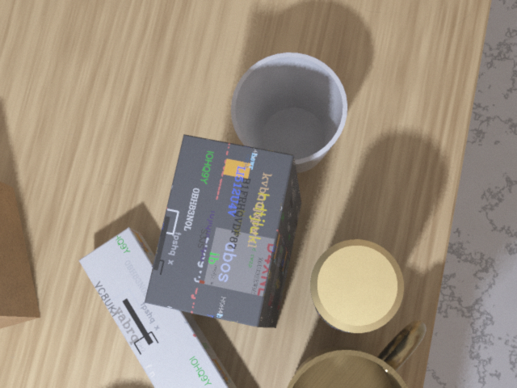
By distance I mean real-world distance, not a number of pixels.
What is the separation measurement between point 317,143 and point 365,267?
170mm

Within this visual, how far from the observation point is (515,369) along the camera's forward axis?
112.0 centimetres

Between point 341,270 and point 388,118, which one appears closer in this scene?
point 341,270

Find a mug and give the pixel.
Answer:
[359,367]

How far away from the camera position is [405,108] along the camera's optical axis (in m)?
0.571

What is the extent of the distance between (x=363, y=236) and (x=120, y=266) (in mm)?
180

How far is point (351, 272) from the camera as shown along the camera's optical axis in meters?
0.419

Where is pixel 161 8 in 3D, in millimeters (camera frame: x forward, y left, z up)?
(603, 79, 151)

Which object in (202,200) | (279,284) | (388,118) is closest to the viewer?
(202,200)

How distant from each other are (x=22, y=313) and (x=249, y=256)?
218 mm

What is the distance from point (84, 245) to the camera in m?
0.573

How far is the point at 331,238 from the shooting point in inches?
21.94

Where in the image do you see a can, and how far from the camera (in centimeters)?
[356,286], 41.7 centimeters

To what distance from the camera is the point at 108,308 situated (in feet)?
1.719

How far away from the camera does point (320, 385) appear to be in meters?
0.535

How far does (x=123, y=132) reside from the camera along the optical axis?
58.6 centimetres

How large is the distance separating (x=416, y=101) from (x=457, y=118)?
0.034 metres

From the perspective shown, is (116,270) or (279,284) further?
(116,270)

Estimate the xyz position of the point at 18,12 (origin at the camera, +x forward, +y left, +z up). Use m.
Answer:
(0.613, 0.199, 0.150)
